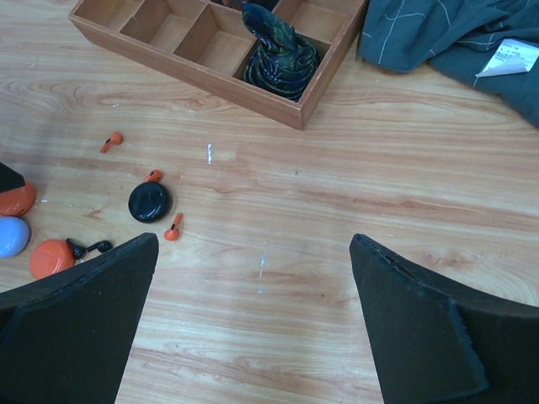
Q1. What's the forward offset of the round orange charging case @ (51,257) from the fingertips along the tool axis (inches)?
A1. Still 4.1 inches.

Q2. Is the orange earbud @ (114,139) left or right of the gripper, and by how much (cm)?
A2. It's 18.5 centimeters to the left.

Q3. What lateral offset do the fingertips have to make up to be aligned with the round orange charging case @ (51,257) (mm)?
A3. That's 235 millimeters to the left.

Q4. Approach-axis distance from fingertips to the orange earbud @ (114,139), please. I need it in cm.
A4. Approximately 24.2 centimeters.

